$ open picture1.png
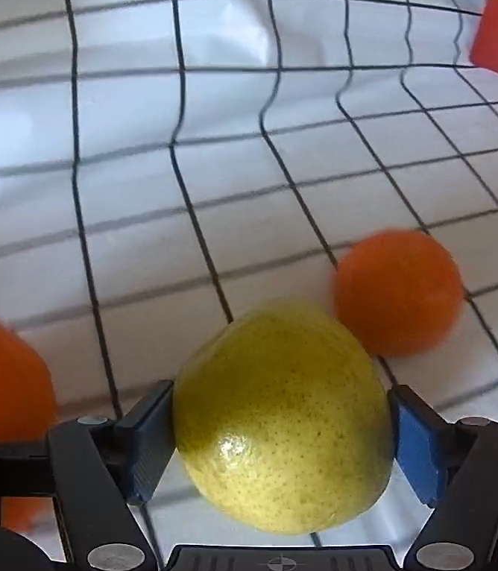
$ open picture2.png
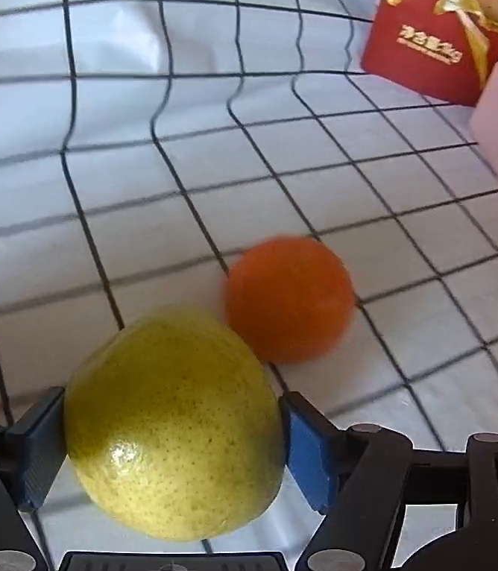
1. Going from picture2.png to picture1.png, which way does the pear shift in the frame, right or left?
right
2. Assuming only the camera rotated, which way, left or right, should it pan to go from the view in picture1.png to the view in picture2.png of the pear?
right
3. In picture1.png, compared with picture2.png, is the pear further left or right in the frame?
right
